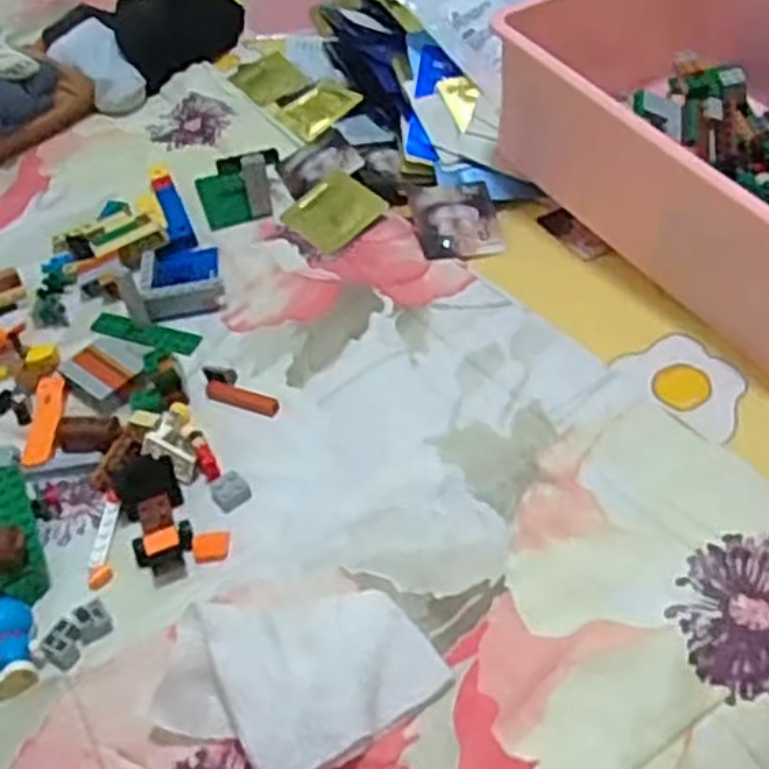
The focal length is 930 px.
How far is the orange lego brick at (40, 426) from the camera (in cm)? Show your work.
Opposite edges: (54, 371), (34, 469)
Physical size ≈ 5.9 cm
Size in pixels = √((54 − 34)² + (469 − 371)²) = 100 px
Distance from the camera = focal length × physical size ÷ size in pixels = 930 × 5.9 ÷ 100 = 54.9 cm
